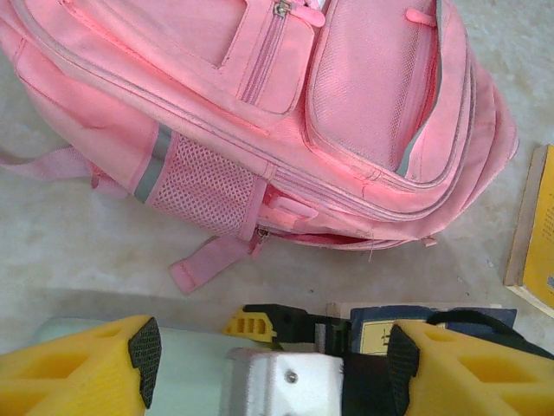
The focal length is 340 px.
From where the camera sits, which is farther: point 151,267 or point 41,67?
point 151,267

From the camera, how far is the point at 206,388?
25.7 centimetres

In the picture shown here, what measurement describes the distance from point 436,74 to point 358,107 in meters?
0.10

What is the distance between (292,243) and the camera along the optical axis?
0.32 metres

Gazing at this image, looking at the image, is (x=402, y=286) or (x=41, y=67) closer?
(x=41, y=67)

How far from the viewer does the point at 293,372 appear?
0.17 m

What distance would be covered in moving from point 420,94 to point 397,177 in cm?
8.9

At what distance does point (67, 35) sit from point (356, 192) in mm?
211

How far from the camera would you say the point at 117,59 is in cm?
18.9

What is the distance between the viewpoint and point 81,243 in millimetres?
270

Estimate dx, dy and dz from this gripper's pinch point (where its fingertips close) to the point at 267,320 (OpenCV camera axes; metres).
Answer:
(-0.004, 0.043, 0.147)

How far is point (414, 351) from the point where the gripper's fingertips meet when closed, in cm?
3.6

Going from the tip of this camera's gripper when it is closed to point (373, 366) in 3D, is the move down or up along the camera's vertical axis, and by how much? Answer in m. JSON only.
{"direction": "down", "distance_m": 0.061}

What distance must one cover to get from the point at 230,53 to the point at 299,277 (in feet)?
0.65

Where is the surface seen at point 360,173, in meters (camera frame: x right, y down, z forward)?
(0.070, -0.029, 0.265)

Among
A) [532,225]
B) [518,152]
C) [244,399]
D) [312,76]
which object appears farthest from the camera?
[518,152]

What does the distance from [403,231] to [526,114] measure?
33.6 cm

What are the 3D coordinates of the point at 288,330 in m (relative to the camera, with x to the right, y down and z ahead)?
(0.012, 0.081, 0.230)

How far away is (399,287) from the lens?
1.135 ft

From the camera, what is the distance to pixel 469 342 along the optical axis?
76mm

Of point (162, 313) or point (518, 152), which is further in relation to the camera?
point (518, 152)

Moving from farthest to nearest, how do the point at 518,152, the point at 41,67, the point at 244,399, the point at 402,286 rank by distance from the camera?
the point at 518,152
the point at 402,286
the point at 41,67
the point at 244,399

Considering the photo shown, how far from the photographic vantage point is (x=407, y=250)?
0.36 meters

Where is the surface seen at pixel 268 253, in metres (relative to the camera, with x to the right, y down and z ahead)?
(-0.002, 0.039, 0.313)

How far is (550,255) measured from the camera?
399 mm

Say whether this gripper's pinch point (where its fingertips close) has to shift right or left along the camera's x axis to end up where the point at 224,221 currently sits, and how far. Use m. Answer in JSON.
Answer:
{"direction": "left", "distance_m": 0.035}

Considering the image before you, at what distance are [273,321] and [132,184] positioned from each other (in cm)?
13.2
